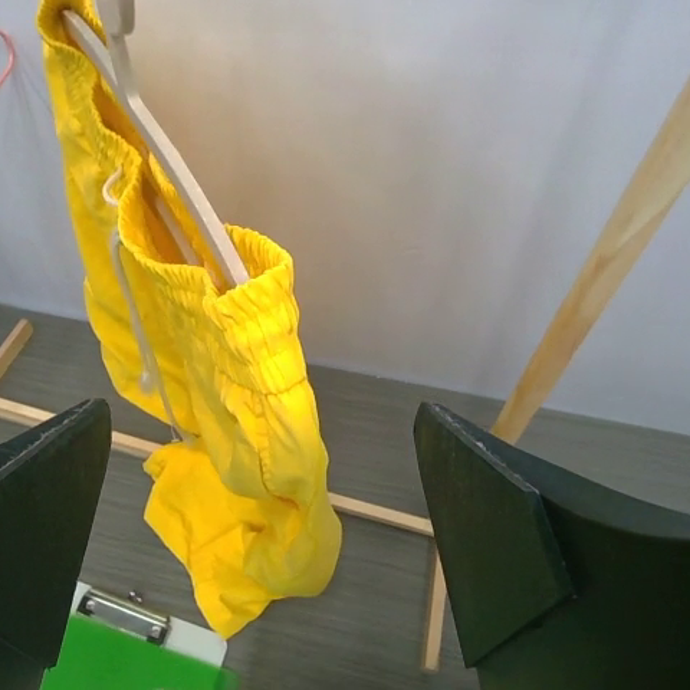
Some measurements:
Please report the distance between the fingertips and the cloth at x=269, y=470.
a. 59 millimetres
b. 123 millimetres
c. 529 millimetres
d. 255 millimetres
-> b
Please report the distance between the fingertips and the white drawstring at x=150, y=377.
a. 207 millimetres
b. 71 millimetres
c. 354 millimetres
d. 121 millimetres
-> c
